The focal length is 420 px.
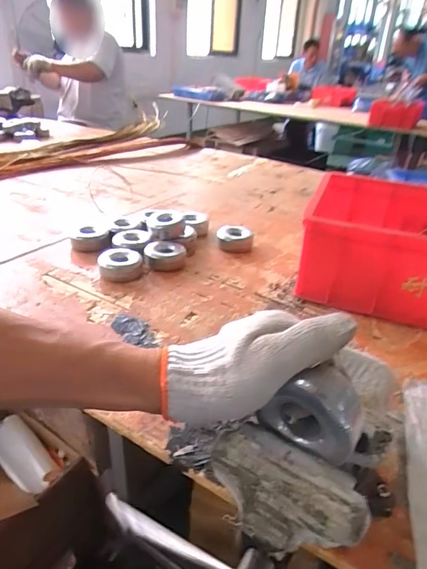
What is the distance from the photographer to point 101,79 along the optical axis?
216.8cm

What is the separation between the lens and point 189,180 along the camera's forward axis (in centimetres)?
123.7

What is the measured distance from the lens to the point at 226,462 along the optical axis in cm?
28.7

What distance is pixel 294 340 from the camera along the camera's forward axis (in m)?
0.265

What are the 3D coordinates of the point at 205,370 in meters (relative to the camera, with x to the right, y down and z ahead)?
(-0.005, 0.056, 0.272)

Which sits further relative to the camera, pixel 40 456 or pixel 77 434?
pixel 40 456

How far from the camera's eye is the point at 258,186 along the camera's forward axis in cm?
118.8

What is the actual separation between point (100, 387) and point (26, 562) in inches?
31.42

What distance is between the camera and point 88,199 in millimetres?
1078

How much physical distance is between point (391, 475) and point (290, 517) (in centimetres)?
20.3

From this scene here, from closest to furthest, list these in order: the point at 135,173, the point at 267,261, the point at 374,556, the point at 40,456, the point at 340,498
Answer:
the point at 340,498, the point at 374,556, the point at 267,261, the point at 40,456, the point at 135,173

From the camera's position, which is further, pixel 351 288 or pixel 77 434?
pixel 77 434

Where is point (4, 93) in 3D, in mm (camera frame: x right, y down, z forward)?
(-1057, -966, 2100)

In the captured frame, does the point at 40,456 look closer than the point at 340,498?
No

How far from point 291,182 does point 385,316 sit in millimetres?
709

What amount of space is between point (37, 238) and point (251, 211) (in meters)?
0.500

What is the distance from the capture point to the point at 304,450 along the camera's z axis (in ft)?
0.932

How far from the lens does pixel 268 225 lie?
95.8cm

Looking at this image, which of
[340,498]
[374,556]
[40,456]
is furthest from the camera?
[40,456]

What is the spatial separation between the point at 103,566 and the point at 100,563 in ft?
0.033

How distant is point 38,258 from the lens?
2.525 feet

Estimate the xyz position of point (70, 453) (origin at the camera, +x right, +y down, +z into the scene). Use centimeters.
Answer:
(-31.7, 37.4, 91.9)

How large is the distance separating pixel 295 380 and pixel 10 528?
0.783m
